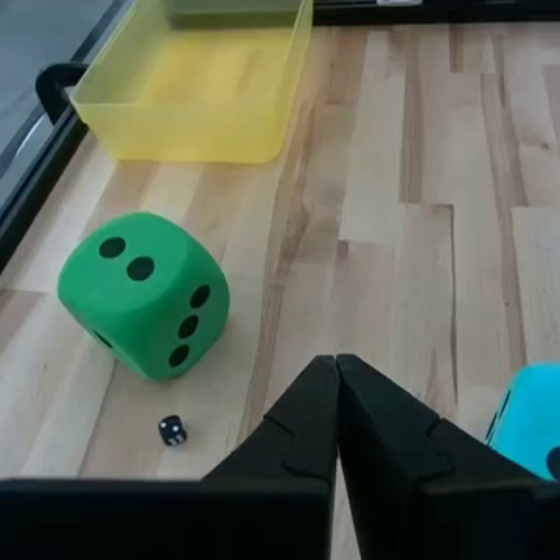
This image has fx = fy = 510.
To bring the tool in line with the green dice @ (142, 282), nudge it left.
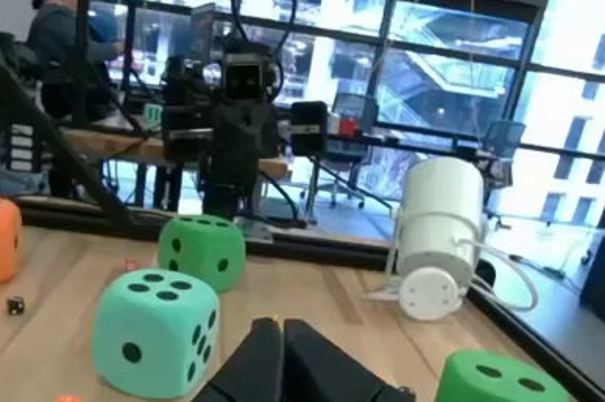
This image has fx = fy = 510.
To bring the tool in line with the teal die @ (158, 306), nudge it left.
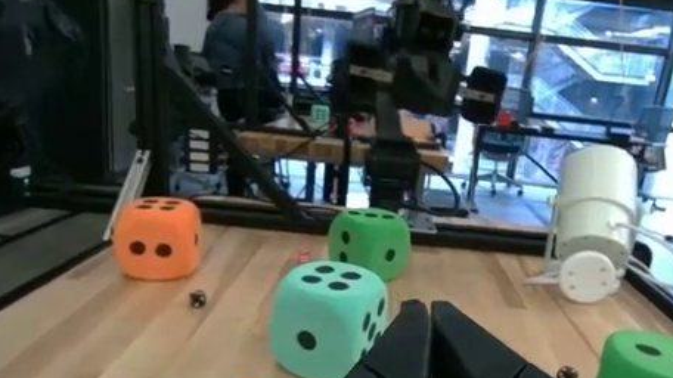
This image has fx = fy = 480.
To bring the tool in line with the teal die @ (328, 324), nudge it left.
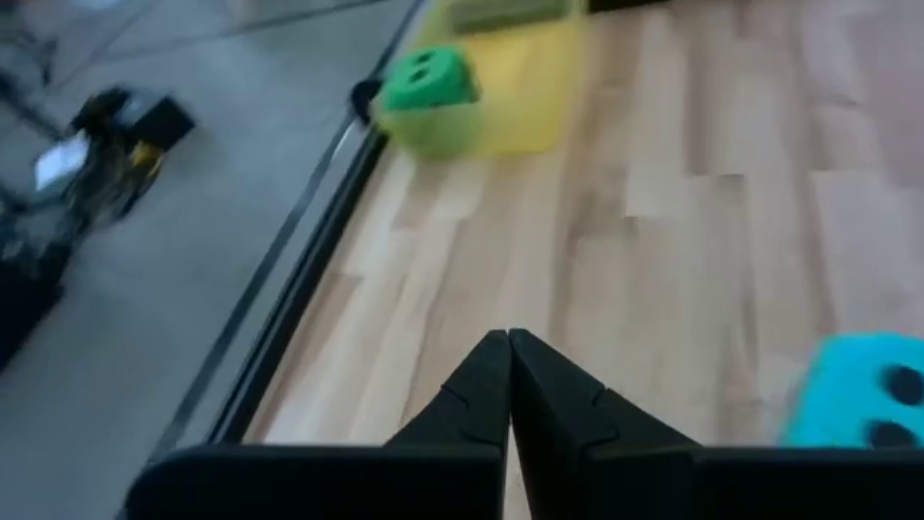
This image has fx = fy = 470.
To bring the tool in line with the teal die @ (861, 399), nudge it right.
